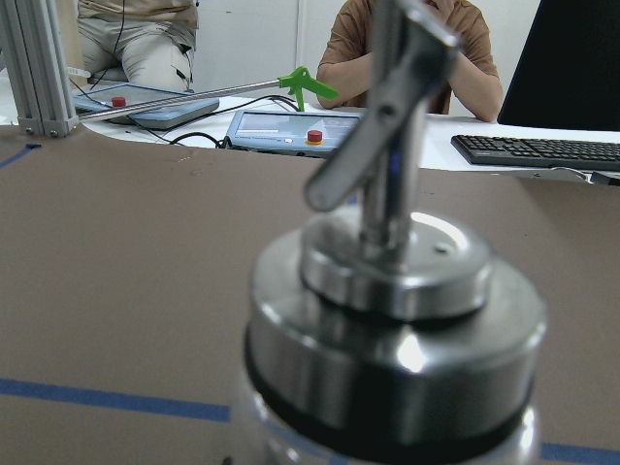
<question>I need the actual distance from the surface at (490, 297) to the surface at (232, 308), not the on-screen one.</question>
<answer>Approx. 8 inches.</answer>
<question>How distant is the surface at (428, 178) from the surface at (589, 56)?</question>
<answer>Approx. 12 inches.</answer>
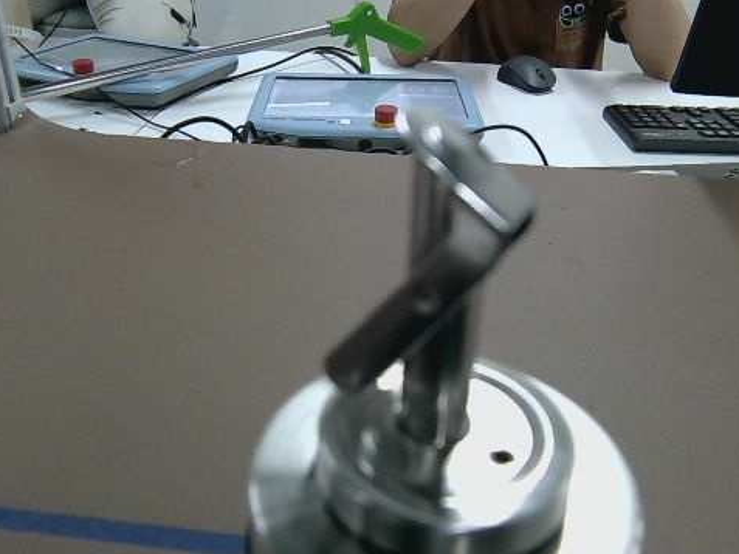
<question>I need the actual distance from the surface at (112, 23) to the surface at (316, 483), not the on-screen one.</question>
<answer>Approx. 57 inches.</answer>
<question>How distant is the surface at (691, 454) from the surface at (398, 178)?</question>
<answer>Approx. 13 inches.</answer>
